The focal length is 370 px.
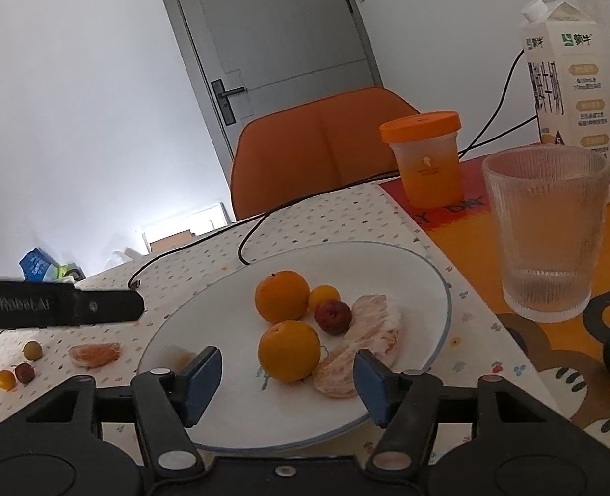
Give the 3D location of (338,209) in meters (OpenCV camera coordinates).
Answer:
(0.049, -0.056, 0.527)

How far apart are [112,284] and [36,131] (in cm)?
169.3

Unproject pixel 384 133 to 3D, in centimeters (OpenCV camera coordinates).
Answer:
(9.8, -14.1, 43.1)

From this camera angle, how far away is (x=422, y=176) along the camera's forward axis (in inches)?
16.67

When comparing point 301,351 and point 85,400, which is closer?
point 85,400

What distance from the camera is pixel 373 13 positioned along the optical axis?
1410 mm

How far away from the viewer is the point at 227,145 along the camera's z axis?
1.737 m

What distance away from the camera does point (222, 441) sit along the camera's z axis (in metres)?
0.156

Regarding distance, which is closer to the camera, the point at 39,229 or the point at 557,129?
the point at 557,129

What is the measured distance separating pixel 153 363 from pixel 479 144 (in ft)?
3.693

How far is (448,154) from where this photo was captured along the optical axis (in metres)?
0.409

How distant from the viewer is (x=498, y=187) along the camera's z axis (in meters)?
0.191

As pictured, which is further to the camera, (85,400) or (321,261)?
(321,261)

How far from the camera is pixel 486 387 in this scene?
7.9cm

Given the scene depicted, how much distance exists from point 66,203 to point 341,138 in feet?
5.467

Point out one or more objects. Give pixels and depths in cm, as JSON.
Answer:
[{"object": "plate", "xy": [432, 281], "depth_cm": 22.2}]

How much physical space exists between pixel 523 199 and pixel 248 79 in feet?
5.592

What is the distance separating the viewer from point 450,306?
18.9 centimetres
